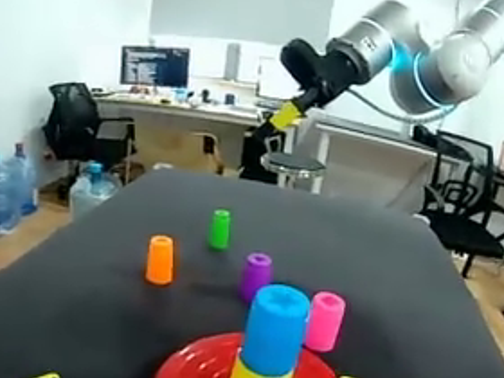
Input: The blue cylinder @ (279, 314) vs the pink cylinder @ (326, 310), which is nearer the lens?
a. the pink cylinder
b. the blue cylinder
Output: b. the blue cylinder
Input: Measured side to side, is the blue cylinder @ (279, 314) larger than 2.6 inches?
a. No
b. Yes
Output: a. No
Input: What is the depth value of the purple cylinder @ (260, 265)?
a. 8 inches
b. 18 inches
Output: b. 18 inches
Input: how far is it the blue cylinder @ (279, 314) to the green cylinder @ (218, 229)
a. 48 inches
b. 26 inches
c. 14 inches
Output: c. 14 inches
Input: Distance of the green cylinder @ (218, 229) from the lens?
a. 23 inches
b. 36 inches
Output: a. 23 inches
